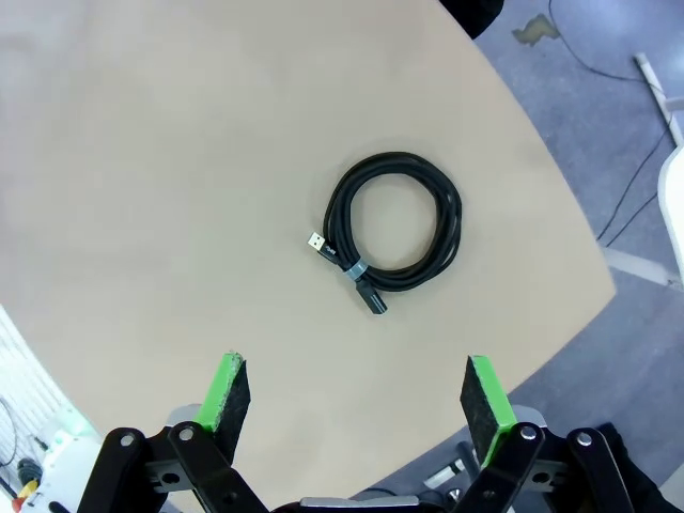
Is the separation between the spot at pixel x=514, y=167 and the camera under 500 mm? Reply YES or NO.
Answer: YES
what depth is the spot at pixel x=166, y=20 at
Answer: 299 mm
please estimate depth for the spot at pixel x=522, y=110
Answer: 333 mm
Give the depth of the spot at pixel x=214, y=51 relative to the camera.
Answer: 310 mm
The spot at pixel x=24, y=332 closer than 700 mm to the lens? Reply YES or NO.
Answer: YES
